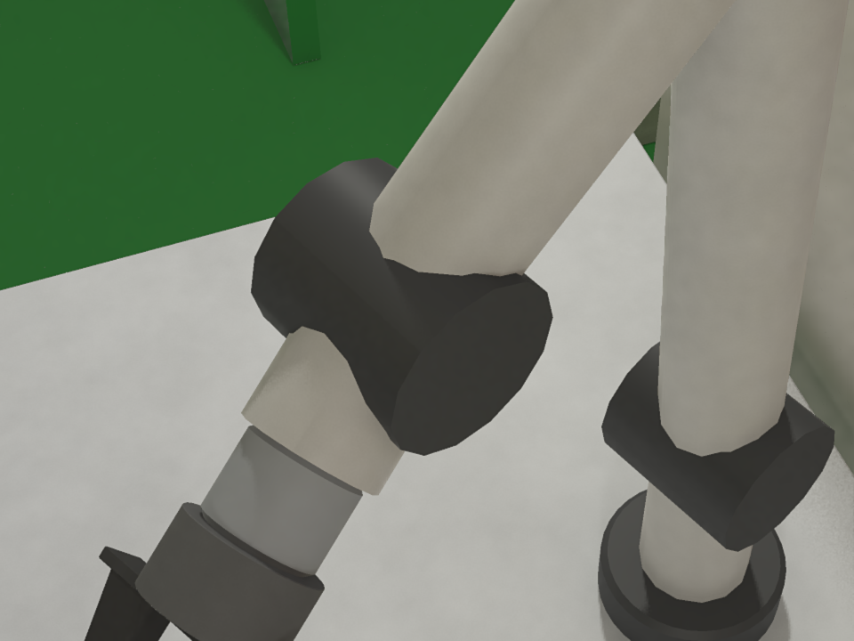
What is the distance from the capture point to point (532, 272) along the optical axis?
44.20 inches

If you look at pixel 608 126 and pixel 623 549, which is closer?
pixel 608 126

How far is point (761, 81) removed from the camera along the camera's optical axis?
58.6 cm

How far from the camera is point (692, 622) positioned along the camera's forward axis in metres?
0.900

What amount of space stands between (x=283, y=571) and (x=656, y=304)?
54.6 cm

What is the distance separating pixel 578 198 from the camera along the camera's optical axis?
584 mm

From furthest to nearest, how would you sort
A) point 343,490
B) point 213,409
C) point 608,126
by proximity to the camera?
point 213,409, point 343,490, point 608,126

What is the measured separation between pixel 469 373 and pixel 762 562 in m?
0.384

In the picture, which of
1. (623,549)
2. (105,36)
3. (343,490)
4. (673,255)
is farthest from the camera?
(105,36)

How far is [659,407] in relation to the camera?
0.813 m

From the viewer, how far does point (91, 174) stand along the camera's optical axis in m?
2.416

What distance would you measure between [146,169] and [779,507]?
5.686 feet

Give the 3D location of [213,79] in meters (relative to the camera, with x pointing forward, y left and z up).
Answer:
(2.549, 0.346, 0.389)

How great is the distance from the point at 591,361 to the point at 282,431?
1.628 feet

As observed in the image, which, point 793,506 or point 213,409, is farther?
point 213,409

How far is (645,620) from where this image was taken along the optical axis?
905 mm

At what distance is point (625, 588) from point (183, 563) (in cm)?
38.2

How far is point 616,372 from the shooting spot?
3.487ft

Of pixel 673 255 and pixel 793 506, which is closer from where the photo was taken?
pixel 673 255

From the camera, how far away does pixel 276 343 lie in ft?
3.565

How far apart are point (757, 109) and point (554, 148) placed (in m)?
0.091

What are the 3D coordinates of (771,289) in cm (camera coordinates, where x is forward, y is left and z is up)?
(69.0, -15.1, 1.3)

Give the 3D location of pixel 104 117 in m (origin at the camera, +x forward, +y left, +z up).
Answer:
(2.498, 0.511, 0.322)
